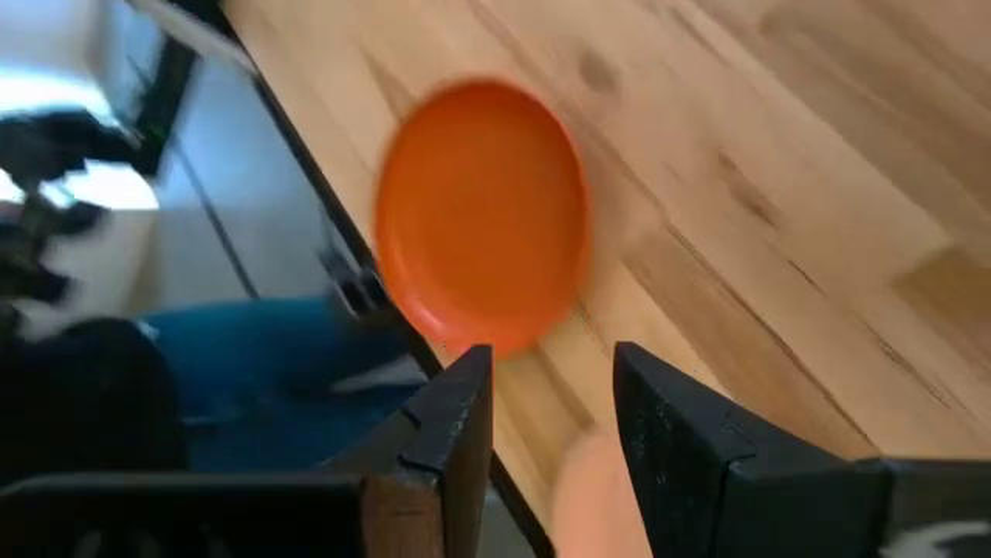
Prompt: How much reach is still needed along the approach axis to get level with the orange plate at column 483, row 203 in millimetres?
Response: Looks like 281 mm.

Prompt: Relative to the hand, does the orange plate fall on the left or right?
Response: My answer: left.

